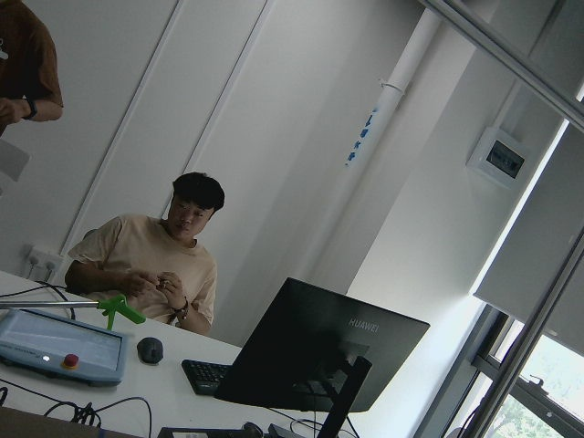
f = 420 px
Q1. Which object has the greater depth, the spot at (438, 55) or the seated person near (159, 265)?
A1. The spot at (438, 55).

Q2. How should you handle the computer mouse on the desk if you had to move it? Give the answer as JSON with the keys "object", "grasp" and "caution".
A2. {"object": "computer mouse", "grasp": "grip it gently by its two sides from above", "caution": "avoid pressing its buttons and keep clear of the nearby cables and the seated person"}

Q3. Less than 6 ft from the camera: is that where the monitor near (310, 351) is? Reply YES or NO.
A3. YES.

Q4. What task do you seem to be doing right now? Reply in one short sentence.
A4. No clear task is under way; I only have a tilted view of a desk and the people near it.

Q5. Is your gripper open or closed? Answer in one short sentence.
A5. I can't tell, because my gripper's fingers aren't clearly visible in this view.

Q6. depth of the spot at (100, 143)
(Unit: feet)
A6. 7.8 ft.

